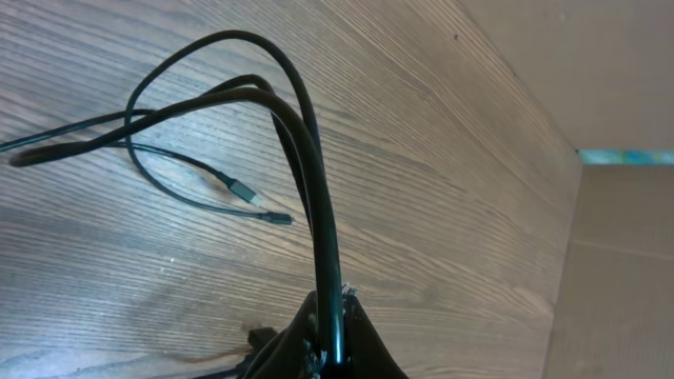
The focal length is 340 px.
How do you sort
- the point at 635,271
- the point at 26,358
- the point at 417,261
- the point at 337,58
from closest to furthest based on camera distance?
the point at 26,358, the point at 337,58, the point at 417,261, the point at 635,271

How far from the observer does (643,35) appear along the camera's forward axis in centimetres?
48.9

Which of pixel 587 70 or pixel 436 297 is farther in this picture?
pixel 587 70

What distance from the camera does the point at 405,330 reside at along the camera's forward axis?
49.3 cm

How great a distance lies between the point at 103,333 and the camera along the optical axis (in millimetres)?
266

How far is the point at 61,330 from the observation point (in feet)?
0.82

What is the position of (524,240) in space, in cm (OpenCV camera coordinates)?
(39.0, 10.6, 71.2)

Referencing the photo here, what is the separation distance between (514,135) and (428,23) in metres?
0.30

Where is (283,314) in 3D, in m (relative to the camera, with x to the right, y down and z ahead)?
(-0.059, 0.133, 0.366)

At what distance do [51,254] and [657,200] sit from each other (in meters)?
1.07

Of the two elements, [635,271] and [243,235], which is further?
[635,271]

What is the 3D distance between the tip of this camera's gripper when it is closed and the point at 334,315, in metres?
0.02

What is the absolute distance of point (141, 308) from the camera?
281 millimetres

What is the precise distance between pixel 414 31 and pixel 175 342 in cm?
46.1

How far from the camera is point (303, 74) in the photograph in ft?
1.19

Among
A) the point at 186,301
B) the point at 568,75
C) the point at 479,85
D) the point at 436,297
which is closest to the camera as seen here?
the point at 186,301

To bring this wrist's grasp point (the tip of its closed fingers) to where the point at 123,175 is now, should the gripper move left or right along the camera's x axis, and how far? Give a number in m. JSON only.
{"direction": "left", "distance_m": 0.168}

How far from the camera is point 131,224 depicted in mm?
273

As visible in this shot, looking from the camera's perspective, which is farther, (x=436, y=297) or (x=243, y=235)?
(x=436, y=297)

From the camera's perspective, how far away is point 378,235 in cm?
44.6

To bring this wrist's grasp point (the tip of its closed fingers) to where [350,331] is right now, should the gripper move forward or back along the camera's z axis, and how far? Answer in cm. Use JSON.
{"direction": "back", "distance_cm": 2.5}

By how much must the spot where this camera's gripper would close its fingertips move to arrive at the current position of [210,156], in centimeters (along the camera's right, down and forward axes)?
(-11.5, -6.4, 21.3)

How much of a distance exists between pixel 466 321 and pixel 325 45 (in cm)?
50.0

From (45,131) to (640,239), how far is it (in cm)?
104.7

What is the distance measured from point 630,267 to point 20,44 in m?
1.06

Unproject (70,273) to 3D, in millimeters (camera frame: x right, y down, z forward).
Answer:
(-199, 62, 251)

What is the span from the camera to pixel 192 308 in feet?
1.00
